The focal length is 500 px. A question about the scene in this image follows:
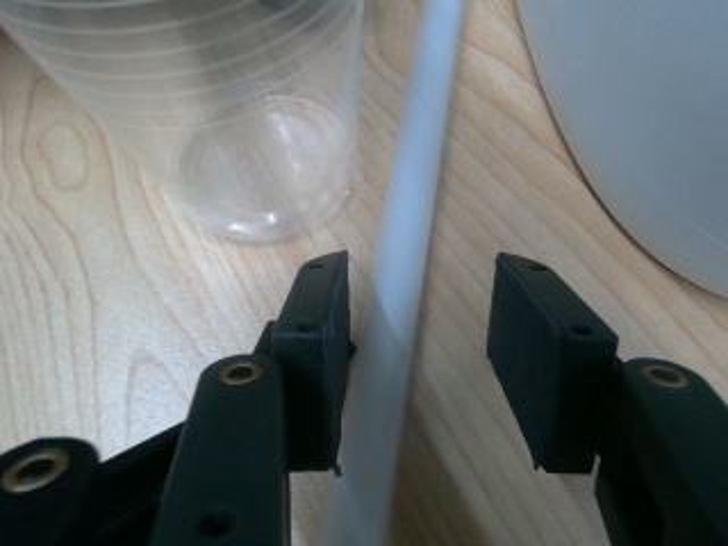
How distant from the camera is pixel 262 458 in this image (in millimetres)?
55

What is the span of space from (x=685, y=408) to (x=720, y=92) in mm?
54

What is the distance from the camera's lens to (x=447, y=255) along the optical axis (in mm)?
122

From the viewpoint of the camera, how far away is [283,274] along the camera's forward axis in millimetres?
122

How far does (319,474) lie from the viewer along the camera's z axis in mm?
99

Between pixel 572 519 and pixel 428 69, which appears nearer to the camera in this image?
pixel 572 519

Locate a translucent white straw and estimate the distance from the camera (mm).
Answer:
[408, 249], 120 mm

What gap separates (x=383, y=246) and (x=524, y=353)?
0.05 m

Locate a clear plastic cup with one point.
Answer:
(221, 112)

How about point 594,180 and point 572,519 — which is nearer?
point 572,519

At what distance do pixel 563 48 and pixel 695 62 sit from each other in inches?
1.89

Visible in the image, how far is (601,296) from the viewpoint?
116mm

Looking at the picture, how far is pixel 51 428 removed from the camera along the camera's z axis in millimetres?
110

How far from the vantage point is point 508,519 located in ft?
0.32

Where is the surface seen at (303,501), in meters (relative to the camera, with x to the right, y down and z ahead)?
(-0.012, 0.046, 0.099)

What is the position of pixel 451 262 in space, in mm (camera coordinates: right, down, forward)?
(22, -3, 121)

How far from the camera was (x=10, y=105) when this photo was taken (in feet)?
0.48

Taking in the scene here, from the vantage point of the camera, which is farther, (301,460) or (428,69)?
(428,69)

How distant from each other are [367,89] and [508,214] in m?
0.06
